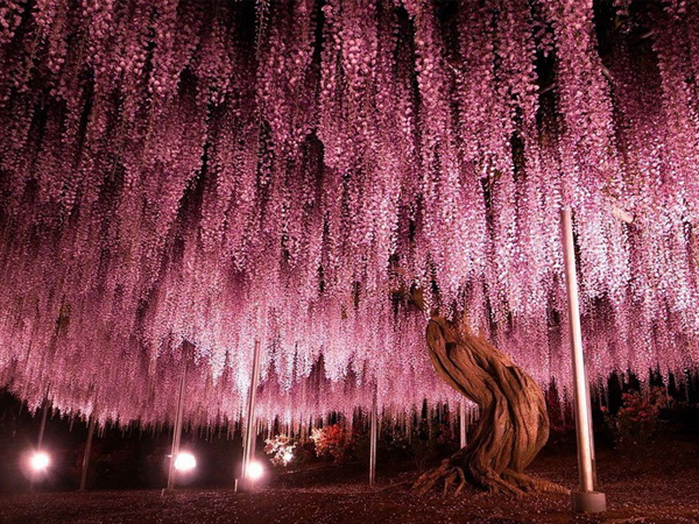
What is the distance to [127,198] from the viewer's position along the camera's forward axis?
4309 millimetres

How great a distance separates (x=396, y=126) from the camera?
338cm

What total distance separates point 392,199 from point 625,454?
855cm

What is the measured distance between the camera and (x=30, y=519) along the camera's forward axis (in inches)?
206

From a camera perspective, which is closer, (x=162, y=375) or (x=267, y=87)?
(x=267, y=87)

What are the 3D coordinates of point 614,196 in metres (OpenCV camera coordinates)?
(2.03, -0.51, 4.05)

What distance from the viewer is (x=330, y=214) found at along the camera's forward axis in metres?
4.67

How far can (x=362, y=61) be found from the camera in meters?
2.74

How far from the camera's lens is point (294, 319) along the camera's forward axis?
694 cm

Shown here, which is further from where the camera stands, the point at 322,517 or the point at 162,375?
the point at 162,375

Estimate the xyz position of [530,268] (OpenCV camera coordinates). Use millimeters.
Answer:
(1648, 58, 4797)

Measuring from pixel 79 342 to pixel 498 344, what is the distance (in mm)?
6740

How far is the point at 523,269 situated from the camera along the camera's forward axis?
5067 millimetres

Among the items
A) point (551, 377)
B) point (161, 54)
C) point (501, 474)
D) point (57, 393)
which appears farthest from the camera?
point (57, 393)

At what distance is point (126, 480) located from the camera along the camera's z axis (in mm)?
15796

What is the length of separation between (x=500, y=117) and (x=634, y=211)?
1.66 m

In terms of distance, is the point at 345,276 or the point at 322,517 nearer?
the point at 322,517

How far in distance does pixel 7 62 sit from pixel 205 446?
17.1 meters

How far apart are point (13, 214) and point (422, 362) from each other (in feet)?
19.3

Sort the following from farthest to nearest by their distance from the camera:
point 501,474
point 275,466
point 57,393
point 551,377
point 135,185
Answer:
point 275,466
point 57,393
point 551,377
point 501,474
point 135,185

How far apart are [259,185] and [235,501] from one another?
3.28 m

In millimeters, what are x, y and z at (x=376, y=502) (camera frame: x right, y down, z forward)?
(225, 1976, 4339)

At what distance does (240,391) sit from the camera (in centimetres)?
1162
